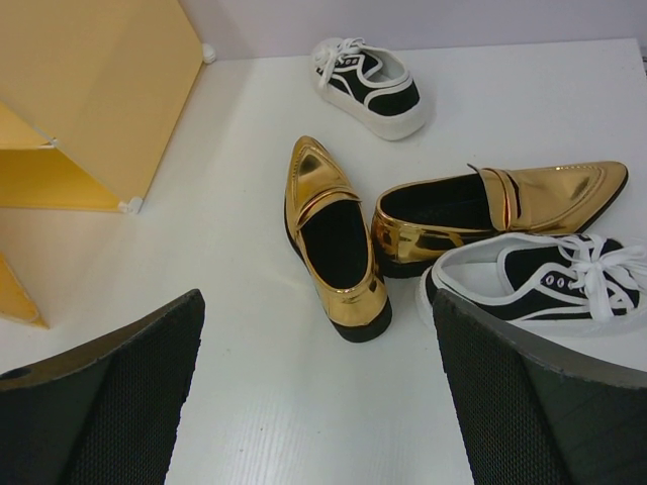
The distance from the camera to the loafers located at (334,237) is 42 cm.
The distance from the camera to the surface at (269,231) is 53 cm.
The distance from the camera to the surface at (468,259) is 40 cm.
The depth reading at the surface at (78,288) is 55 cm.
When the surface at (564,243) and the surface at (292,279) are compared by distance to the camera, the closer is the surface at (564,243).
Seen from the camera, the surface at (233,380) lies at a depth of 45 cm.
